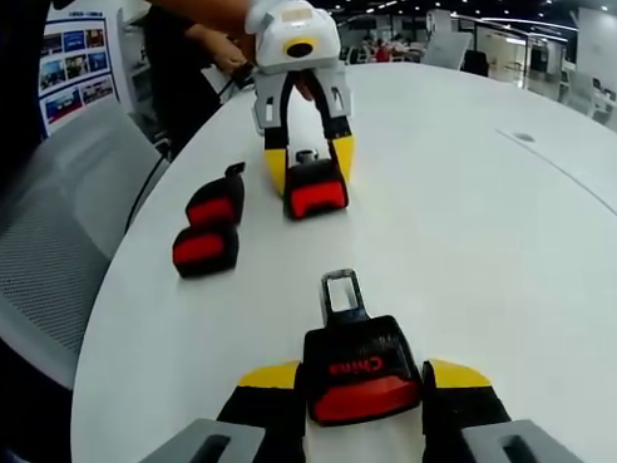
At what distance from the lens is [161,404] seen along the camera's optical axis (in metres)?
0.120

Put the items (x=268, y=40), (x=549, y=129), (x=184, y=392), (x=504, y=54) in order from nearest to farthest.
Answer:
(x=184, y=392), (x=268, y=40), (x=549, y=129), (x=504, y=54)

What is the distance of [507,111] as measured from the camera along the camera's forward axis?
448 mm

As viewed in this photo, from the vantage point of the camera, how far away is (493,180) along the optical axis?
232mm

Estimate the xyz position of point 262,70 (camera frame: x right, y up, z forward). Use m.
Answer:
(-0.050, 0.154, 0.221)

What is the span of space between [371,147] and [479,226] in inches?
7.68

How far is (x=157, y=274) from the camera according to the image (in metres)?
0.218

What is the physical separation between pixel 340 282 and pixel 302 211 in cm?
7.6

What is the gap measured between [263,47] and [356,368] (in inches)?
9.82

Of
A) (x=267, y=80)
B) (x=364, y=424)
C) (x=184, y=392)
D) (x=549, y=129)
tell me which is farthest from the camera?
(x=549, y=129)

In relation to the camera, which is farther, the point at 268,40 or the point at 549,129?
the point at 549,129

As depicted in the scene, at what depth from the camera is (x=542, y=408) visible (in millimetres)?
70

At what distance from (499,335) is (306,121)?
0.492 meters

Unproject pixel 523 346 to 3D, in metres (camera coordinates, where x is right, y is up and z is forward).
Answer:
(0.117, -0.064, 0.101)

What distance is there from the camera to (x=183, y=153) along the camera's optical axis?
1.717 ft

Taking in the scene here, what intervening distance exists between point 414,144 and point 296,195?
0.207 meters

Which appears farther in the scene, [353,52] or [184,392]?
[353,52]

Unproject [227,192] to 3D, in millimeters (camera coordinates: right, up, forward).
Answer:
(-76, 36, 238)

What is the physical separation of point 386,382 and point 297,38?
25.6 centimetres

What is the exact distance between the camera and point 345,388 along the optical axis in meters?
0.093

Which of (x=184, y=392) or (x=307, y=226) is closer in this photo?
(x=184, y=392)

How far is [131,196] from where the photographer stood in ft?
1.341

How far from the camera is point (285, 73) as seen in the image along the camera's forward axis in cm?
23.3
